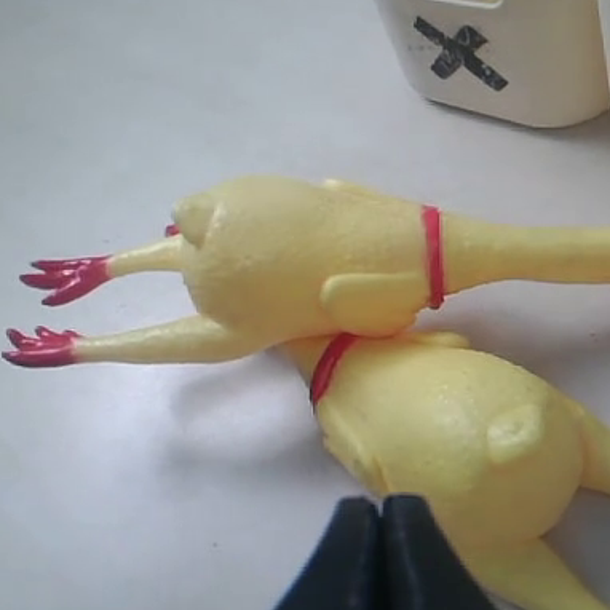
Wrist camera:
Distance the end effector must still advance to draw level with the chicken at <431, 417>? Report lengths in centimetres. 18.4 centimetres.
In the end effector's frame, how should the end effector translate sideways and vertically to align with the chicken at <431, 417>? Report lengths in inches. Right: 0.9 inches, then down: 2.6 inches.
